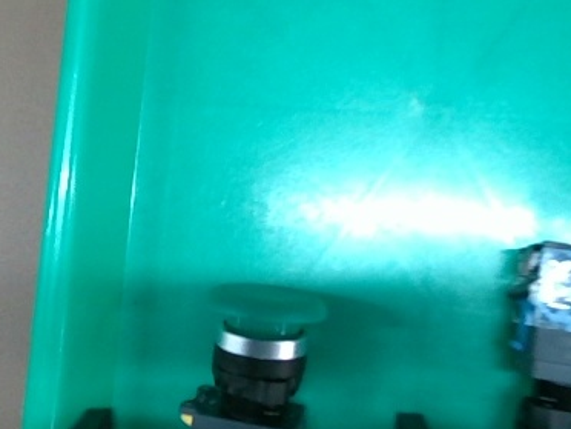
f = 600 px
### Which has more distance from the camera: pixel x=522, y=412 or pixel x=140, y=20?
Pixel x=140, y=20, I'd say.

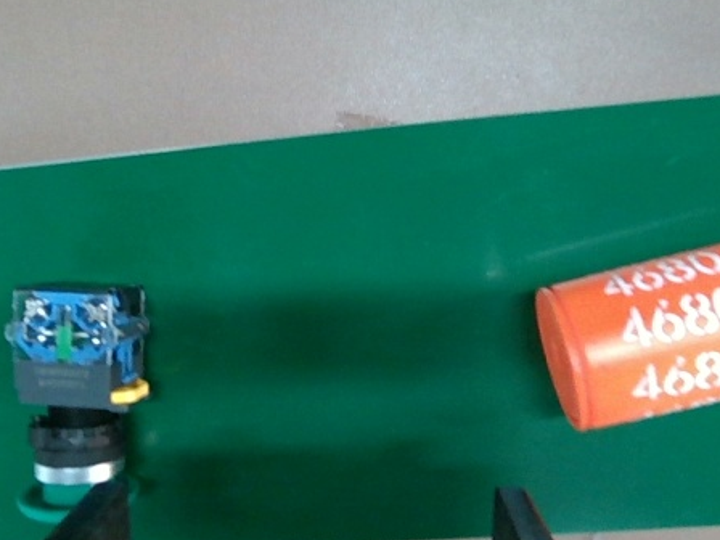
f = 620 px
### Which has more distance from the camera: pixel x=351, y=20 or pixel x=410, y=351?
Pixel x=351, y=20, I'd say.

